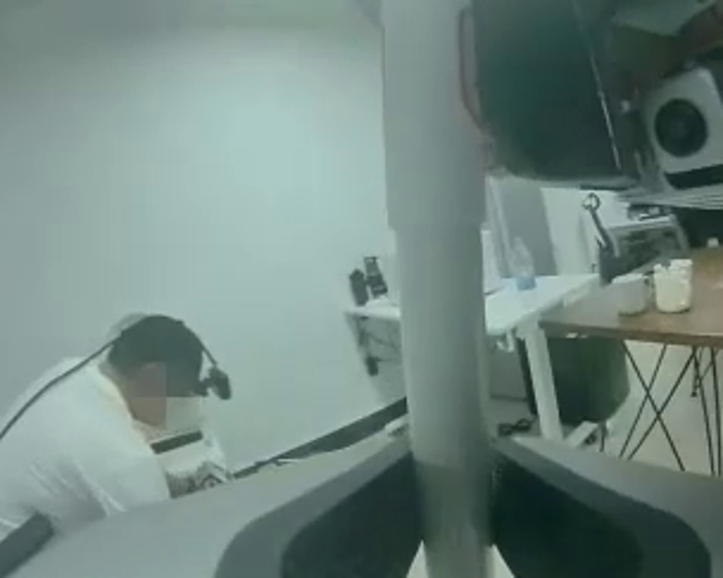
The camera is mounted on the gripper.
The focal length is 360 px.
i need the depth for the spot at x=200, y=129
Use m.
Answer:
1.728 meters
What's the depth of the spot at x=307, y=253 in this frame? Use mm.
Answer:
1958 millimeters
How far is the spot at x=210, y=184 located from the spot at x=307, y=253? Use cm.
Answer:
60.7 centimeters
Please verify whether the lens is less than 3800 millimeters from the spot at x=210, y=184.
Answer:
Yes
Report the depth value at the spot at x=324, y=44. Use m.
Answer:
1.973 meters
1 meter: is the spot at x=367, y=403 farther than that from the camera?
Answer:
Yes
